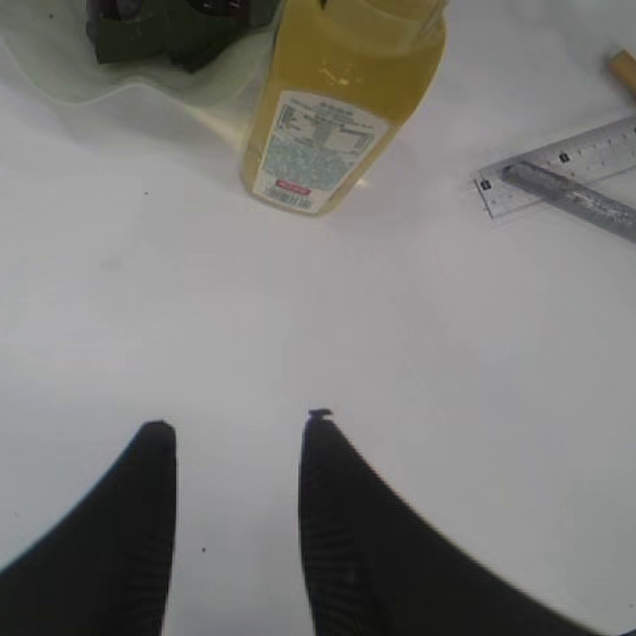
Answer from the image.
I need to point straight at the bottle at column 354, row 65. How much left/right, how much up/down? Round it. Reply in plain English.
Aligning the claw with the bottle at column 354, row 65 in the gripper's frame takes 0.04 m right and 0.07 m up.

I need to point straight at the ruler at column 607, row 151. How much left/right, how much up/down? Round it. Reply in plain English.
Aligning the claw with the ruler at column 607, row 151 in the gripper's frame takes 0.22 m right and 0.01 m up.

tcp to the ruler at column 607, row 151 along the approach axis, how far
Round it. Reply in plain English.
Moving straight along its axis, the tool tip reaches the level of the ruler at column 607, row 151 after 0.29 m.

